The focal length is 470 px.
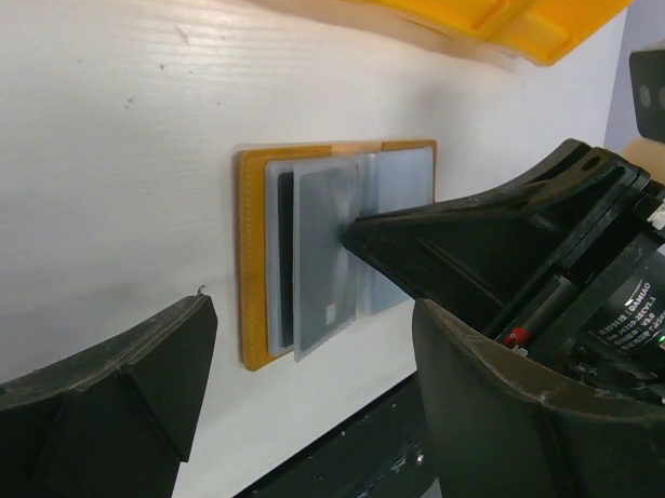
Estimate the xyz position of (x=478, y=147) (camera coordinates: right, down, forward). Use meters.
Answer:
(0.112, -0.078, 0.361)

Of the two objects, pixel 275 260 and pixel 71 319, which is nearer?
pixel 71 319

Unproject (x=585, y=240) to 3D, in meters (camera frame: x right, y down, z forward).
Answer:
(0.104, -0.004, 0.193)

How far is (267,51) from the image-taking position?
19.8cm

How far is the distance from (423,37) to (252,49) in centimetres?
13.1

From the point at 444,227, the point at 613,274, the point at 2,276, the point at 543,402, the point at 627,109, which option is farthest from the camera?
the point at 627,109

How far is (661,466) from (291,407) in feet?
0.762

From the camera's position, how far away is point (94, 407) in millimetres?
75

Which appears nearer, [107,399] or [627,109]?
[107,399]

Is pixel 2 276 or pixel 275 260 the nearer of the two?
pixel 2 276

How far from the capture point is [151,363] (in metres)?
0.098

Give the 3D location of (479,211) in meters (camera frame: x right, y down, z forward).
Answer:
(0.066, -0.017, 0.212)

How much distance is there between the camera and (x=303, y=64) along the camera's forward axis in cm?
21.5

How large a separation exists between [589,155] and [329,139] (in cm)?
11.9

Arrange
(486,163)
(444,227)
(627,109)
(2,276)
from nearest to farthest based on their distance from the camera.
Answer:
1. (2,276)
2. (444,227)
3. (486,163)
4. (627,109)

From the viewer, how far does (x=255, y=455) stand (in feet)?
0.801

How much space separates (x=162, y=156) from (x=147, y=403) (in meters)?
0.104

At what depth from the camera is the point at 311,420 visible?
275 millimetres

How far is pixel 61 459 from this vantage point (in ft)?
0.215

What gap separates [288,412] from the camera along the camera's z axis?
10.13 inches

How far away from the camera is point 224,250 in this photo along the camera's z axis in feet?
0.664

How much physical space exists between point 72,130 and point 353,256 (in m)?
0.146

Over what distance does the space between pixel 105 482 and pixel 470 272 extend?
0.577ft
